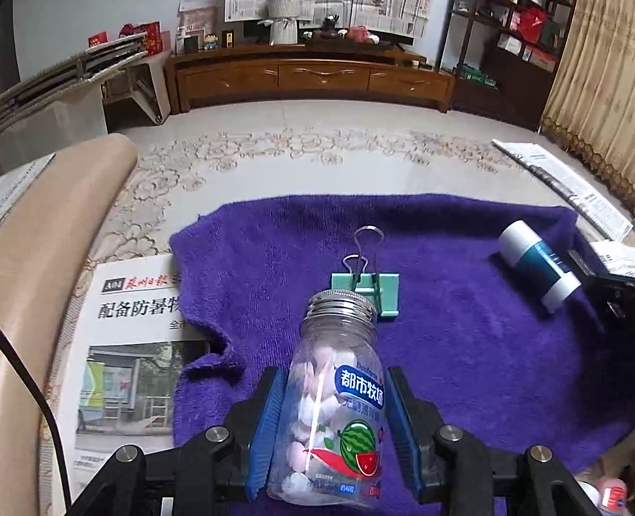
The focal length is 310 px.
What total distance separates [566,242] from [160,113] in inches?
77.34

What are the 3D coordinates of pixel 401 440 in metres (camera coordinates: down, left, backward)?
(0.053, -0.024, -0.077)

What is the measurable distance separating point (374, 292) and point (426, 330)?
0.135 ft

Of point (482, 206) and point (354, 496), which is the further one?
point (482, 206)

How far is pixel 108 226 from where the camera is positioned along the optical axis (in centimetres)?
25.1

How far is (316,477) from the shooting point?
0.072m

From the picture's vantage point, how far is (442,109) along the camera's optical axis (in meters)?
1.898

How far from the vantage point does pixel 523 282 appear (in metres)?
0.214

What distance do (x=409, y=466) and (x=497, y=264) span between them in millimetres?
211

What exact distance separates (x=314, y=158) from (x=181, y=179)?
0.149 meters

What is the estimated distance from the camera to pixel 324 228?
22.0cm

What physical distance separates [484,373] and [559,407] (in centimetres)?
6.6

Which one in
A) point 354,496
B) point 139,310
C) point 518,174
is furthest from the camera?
point 518,174

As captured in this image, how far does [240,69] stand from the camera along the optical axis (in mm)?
1562

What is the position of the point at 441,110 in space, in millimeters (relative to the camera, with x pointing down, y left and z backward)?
(-1079, -854, -1903)

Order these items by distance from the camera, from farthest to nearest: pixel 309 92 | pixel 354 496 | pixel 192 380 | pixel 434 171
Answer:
pixel 309 92 → pixel 434 171 → pixel 192 380 → pixel 354 496

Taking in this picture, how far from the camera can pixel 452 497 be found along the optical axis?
47 mm

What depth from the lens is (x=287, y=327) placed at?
17.7 centimetres

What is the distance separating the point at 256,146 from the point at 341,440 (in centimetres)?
34.7

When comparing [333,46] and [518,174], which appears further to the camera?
[333,46]

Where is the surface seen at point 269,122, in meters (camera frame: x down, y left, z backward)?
(-0.713, 0.253, -1.498)

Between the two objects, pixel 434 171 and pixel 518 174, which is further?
pixel 518 174

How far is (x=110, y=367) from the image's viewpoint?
0.508 feet
